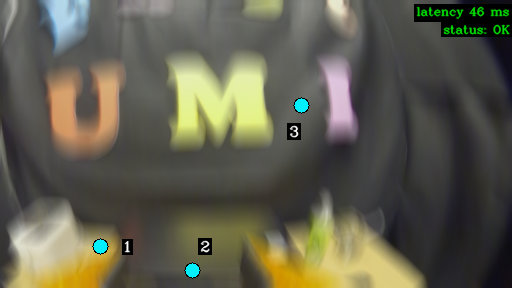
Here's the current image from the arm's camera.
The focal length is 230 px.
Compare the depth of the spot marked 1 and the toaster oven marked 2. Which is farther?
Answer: The spot marked 1 sits farther back.
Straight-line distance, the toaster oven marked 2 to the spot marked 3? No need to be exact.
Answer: Around 0.73 m.
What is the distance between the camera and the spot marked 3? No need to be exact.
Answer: About 0.83 m.
